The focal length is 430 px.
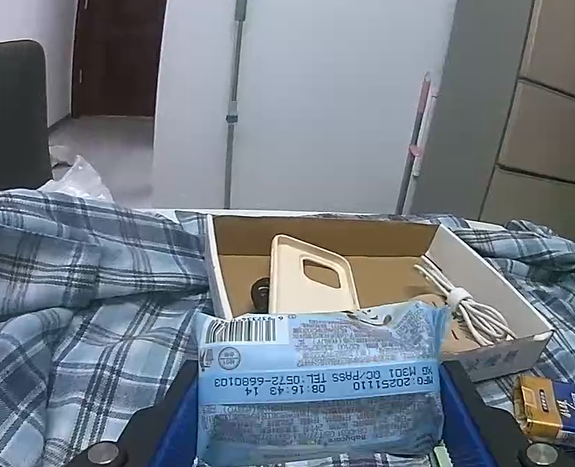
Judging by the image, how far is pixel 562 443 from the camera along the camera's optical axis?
21.7 centimetres

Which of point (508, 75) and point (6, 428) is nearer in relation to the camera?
point (6, 428)

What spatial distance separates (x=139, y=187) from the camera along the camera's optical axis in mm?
2470

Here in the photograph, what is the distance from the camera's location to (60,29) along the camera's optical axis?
9.987 feet

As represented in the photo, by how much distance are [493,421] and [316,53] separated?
1396 mm

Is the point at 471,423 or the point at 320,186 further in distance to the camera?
the point at 320,186

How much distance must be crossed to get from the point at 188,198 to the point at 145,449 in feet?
4.78

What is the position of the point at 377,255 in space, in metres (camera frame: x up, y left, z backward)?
(-0.022, -0.091, -0.428)

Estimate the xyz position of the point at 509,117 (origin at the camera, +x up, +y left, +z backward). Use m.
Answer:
(0.315, -0.580, -1.004)

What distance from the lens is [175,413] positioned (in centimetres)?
8.7

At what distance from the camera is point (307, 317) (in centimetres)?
11.5

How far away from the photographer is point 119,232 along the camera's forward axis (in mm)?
321

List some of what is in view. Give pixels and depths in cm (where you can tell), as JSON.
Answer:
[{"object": "cream phone case", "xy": [313, 281]}, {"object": "light blue wipes pack", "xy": [320, 386], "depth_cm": 10.2}, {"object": "coiled white cable", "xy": [464, 305]}, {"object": "gold fridge", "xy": [569, 35], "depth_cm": 87.6}]

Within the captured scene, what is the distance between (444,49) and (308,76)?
49.7cm

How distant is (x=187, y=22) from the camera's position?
1222mm

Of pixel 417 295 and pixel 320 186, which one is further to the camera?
pixel 320 186

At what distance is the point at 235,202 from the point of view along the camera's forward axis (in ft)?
4.96

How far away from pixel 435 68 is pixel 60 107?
3.34 metres
